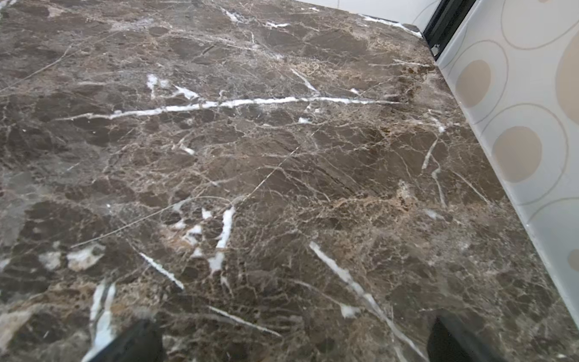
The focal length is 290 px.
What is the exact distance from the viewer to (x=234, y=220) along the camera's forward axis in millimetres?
182

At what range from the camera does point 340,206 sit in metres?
0.203

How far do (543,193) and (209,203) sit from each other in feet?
1.050

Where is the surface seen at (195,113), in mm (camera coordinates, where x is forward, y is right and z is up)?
(223, -72, 50)

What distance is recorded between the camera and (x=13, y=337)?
0.436ft

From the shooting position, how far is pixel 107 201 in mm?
173

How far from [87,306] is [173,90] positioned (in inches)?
5.99

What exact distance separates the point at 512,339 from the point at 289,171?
0.172 metres

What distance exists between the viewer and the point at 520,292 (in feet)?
0.642

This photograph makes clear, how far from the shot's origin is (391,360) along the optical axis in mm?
158

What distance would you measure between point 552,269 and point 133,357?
350mm

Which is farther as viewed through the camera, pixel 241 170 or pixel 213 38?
pixel 213 38

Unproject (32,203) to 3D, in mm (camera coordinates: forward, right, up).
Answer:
(164, -144, -11)

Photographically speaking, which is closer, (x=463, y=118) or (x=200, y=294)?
(x=200, y=294)

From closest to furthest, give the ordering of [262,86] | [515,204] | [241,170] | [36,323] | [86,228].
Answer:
[36,323] < [86,228] < [241,170] < [262,86] < [515,204]

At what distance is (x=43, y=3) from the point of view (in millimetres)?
256

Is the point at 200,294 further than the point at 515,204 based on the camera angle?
No

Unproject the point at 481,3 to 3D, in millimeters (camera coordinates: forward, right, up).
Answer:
(368, 257, 222)

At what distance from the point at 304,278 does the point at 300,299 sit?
1.1 centimetres

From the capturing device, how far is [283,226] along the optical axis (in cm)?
18.7

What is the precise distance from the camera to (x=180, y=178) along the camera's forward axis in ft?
0.624

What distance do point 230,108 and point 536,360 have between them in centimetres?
25.7

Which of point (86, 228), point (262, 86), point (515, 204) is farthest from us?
point (515, 204)
